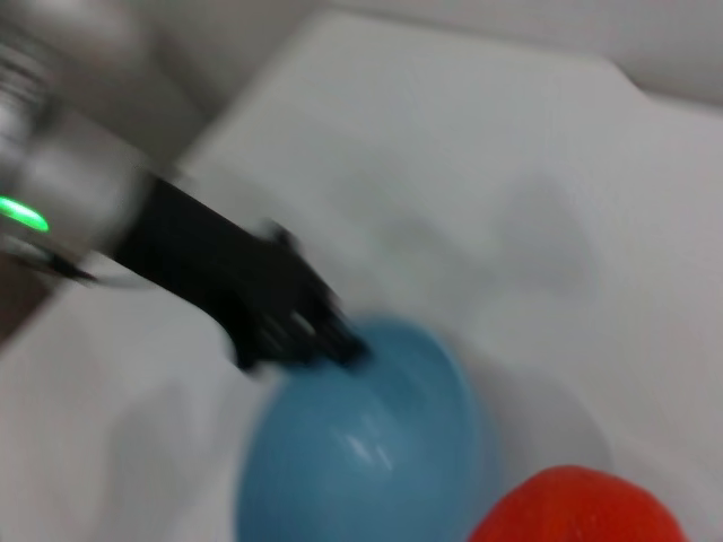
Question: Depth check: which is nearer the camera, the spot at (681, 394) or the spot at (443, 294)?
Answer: The spot at (681, 394)

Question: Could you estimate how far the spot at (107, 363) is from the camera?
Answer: 58.4cm

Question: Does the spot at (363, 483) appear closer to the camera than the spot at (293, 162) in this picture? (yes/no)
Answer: Yes

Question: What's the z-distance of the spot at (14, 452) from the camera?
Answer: 57.9cm

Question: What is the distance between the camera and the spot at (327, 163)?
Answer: 58.7cm

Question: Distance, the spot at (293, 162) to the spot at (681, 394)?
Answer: 38.7cm

